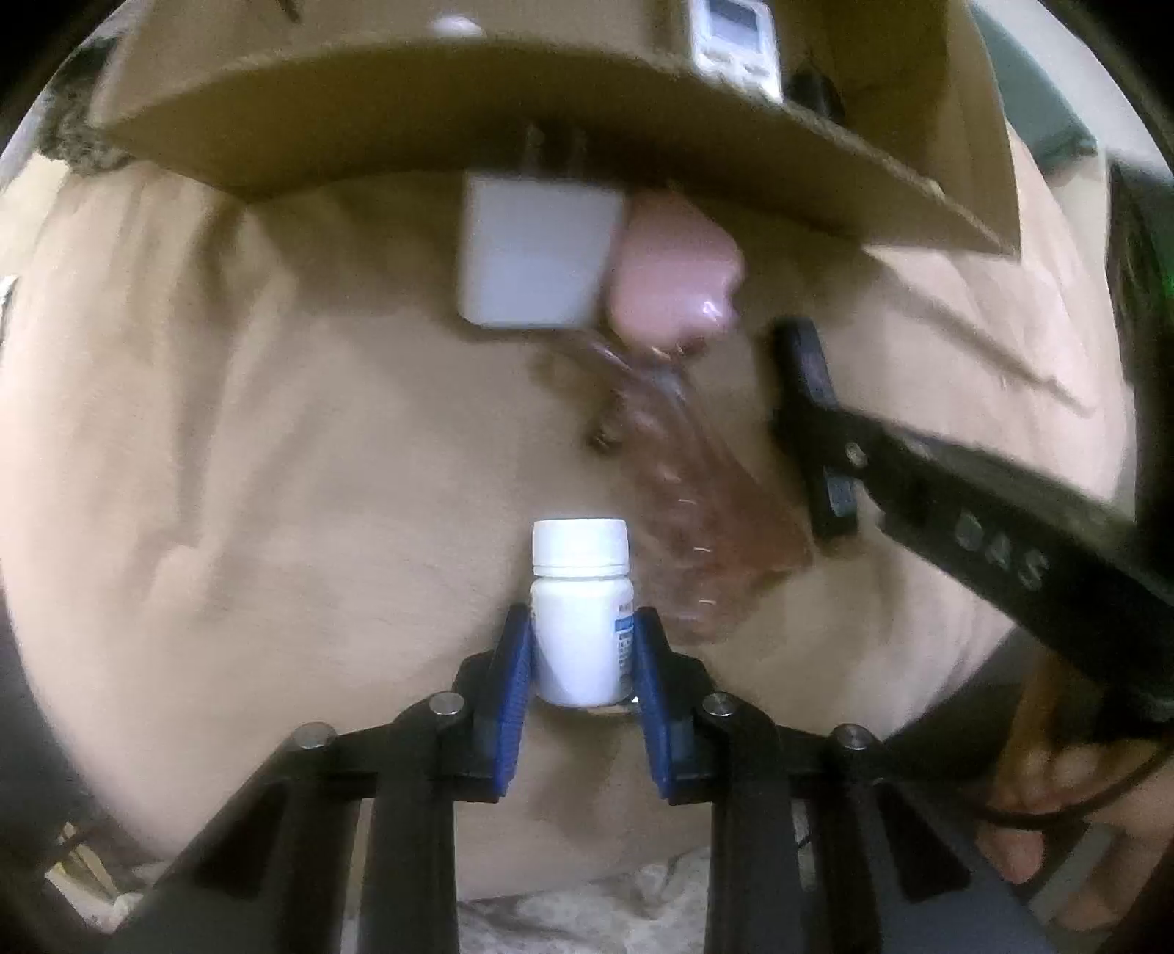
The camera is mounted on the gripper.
Before I do anything, I need to know how wide the white pill bottle is. Approximately 0.026 meters
What's the z-distance of the white pill bottle from the camera? Approximately 0.105 meters
